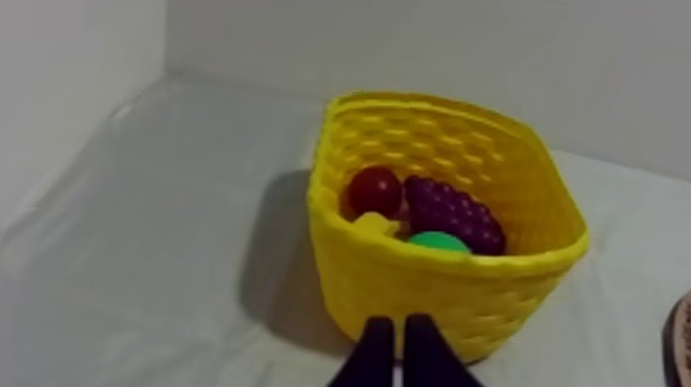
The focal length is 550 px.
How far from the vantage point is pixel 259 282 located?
0.424 m

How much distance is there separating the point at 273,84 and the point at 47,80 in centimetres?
33.3

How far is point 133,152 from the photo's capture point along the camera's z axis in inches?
22.62

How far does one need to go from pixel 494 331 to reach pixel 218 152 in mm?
362

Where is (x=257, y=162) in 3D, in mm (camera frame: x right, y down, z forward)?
(-94, -33, 577)

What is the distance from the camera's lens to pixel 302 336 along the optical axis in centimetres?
38.1

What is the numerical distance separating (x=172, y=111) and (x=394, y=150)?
30.9cm

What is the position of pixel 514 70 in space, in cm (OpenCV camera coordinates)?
(21.8, -16.2, 67.8)

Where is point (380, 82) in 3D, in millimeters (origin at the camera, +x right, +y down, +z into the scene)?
(45, -147, 717)

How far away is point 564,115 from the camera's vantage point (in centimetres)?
69.4

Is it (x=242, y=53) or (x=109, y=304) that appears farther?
(x=242, y=53)

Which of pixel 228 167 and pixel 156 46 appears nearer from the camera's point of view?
pixel 228 167

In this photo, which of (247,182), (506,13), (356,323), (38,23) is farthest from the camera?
(506,13)

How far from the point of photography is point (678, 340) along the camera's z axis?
1.315 feet

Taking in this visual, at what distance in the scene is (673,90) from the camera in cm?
64.4

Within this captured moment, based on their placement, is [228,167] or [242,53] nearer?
[228,167]

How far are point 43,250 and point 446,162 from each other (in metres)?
0.381

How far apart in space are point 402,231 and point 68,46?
385mm

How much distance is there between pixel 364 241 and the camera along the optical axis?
12.21 inches

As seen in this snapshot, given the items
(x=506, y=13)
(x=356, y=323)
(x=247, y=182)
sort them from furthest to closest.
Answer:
1. (x=506, y=13)
2. (x=247, y=182)
3. (x=356, y=323)

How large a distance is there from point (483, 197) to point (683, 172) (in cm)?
41.2

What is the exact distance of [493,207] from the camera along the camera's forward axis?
0.494 m

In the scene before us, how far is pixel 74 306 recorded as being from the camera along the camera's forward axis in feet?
1.236
